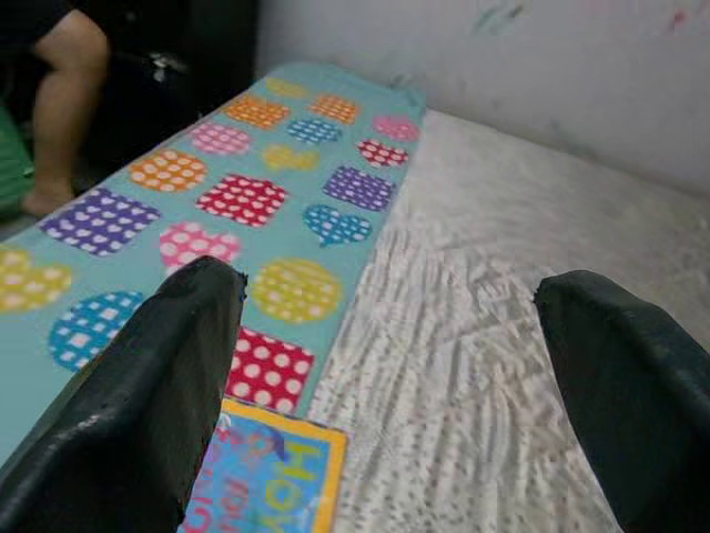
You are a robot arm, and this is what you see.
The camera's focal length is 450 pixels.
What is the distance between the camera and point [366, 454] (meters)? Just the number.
0.505
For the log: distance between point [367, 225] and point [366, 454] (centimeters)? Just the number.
43.1
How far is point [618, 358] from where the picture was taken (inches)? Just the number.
2.9
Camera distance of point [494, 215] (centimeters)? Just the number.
96.4
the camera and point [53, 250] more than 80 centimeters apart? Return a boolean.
false
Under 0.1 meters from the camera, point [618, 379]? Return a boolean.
true
